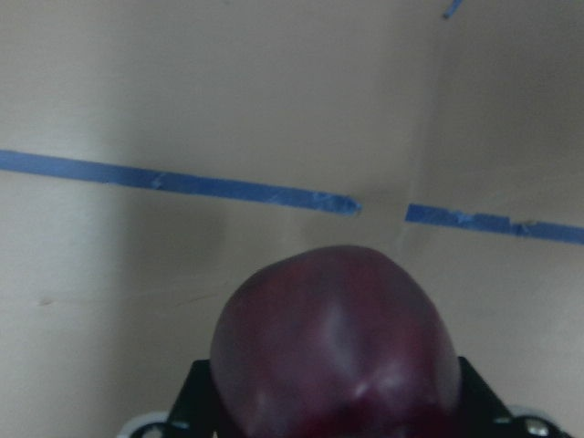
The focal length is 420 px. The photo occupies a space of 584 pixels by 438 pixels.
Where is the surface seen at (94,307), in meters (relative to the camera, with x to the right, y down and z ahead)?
(-0.108, 0.047, 0.229)

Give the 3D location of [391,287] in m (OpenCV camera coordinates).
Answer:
(0.032, 0.022, 0.137)

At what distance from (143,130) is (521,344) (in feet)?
0.806

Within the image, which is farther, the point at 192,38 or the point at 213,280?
the point at 213,280

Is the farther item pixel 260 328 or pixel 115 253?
pixel 115 253

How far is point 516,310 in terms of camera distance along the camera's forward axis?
0.812 feet

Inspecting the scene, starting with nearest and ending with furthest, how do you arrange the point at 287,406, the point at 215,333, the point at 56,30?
the point at 287,406
the point at 215,333
the point at 56,30

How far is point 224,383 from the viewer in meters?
0.120

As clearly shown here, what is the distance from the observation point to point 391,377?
0.362ft

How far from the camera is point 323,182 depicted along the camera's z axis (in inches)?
8.77

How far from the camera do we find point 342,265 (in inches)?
5.32

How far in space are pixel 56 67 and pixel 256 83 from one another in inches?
3.78

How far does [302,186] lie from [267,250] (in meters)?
0.039

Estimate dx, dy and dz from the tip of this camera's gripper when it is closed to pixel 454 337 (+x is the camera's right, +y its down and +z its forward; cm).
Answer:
(8.1, 1.1, 8.7)

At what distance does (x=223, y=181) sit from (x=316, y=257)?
0.315 ft

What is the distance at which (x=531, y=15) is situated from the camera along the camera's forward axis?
0.213 m

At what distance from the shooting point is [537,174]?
0.231 metres

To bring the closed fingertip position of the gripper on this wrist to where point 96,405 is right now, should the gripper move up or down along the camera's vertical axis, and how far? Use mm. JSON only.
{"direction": "down", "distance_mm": 48}

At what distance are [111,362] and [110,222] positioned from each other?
0.081 metres

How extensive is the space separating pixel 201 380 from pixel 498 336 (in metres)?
0.191

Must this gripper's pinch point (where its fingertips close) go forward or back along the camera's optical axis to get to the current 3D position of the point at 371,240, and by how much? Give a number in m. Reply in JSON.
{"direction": "forward", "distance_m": 0.071}

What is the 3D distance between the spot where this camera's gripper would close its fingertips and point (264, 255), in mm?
84

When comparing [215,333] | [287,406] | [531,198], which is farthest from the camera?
[531,198]

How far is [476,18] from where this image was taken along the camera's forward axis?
211 mm

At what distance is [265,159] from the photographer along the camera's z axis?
21.8cm

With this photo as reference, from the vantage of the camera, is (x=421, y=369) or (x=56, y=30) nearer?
(x=421, y=369)

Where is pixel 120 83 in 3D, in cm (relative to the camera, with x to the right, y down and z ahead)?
(-8.4, -6.7, 20.6)
